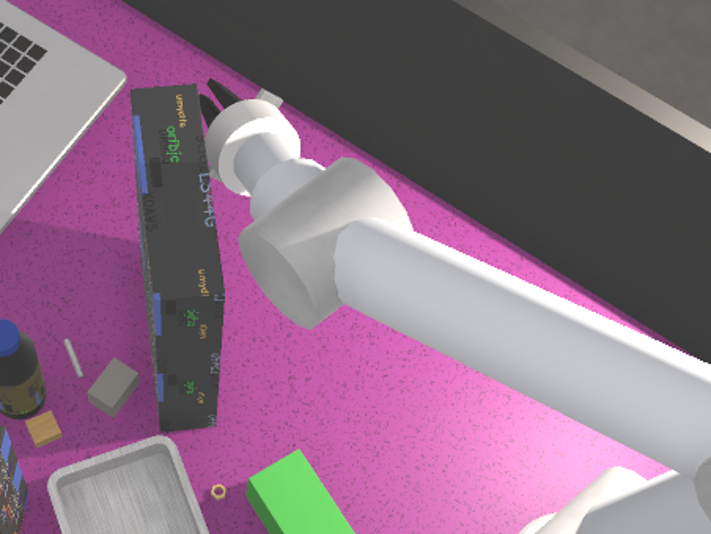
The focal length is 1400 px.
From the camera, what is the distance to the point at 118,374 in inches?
52.27

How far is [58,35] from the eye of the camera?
150.1 cm

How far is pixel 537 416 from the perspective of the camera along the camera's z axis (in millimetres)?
1389

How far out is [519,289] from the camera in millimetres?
979

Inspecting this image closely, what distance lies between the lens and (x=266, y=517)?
4.203ft

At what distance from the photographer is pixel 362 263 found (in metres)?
1.026
